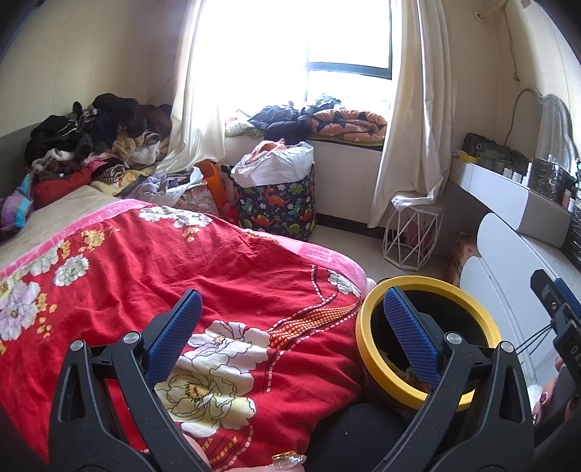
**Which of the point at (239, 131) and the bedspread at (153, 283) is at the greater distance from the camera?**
The point at (239, 131) is deeper.

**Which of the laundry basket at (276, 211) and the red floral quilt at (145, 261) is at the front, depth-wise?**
The red floral quilt, I think.

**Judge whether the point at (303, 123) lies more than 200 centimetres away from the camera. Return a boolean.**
False

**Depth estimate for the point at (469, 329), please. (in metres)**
It's 0.288 metres away.

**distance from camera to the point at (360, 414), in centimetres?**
I'd say 18.9 centimetres.

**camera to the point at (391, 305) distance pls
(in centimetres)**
Roughly 10.5 centimetres.

